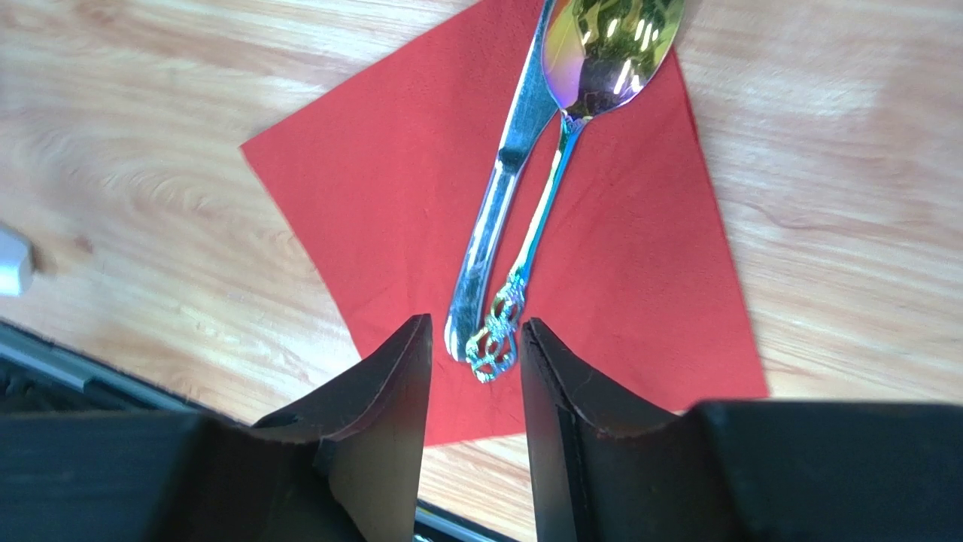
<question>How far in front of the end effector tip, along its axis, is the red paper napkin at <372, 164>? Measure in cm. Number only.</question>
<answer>10</answer>
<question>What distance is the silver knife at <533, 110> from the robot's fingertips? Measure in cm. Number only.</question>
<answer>10</answer>
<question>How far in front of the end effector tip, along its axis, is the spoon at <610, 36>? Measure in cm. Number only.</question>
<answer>9</answer>
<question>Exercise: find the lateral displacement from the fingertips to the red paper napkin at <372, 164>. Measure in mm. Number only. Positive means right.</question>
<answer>-49</answer>
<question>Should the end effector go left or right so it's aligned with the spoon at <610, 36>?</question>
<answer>right</answer>
